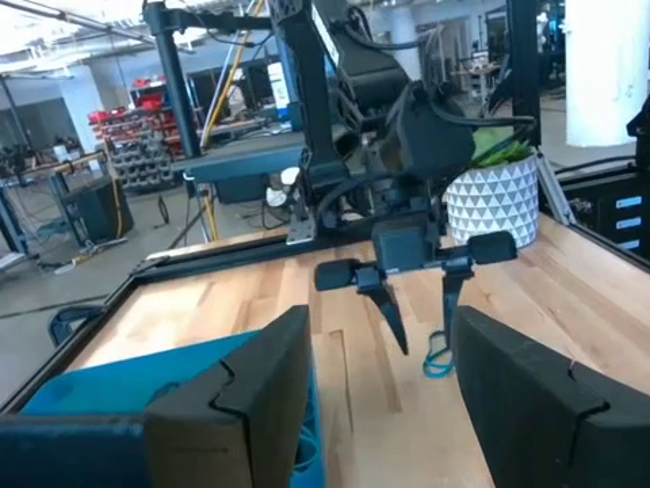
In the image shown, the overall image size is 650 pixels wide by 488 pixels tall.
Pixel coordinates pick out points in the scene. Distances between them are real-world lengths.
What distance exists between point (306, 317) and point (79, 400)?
1.420 feet

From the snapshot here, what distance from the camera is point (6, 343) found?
254.7 centimetres

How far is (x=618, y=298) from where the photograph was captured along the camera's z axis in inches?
18.26

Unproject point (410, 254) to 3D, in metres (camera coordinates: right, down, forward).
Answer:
(0.074, 0.009, 0.372)

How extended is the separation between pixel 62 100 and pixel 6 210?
1.217 m

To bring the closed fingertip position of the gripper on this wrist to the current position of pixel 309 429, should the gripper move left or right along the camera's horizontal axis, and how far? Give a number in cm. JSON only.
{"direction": "left", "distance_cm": 2.7}

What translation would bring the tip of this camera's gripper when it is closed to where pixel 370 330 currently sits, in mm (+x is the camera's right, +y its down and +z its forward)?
(40, 83, 415)

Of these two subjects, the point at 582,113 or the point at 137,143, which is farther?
the point at 137,143

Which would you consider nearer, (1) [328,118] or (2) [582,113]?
(1) [328,118]

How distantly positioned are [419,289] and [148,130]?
422.3 cm

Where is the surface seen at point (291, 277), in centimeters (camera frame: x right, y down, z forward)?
(-5.3, 5.3, 70.8)

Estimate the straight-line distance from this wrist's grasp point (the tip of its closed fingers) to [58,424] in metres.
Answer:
0.082

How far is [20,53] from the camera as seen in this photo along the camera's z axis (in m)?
4.019

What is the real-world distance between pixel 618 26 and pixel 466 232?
3576 millimetres

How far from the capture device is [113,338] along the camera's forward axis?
2.126ft

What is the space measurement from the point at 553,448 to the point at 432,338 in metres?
0.430

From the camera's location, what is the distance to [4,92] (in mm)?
4021

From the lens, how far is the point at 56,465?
36 mm

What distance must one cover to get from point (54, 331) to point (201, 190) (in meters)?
0.804

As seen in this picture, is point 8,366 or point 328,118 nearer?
point 328,118

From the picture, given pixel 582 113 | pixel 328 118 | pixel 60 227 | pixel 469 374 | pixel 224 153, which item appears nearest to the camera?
pixel 469 374

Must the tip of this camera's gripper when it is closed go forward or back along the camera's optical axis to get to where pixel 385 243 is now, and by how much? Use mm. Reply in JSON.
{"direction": "forward", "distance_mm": 264}

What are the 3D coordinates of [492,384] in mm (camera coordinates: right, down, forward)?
(32, 27, 82)

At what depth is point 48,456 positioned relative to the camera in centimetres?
3.6

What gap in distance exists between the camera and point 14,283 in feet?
11.248

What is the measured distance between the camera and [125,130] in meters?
4.226

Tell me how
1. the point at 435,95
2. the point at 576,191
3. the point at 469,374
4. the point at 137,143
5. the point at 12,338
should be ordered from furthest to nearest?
the point at 137,143 → the point at 12,338 → the point at 576,191 → the point at 435,95 → the point at 469,374
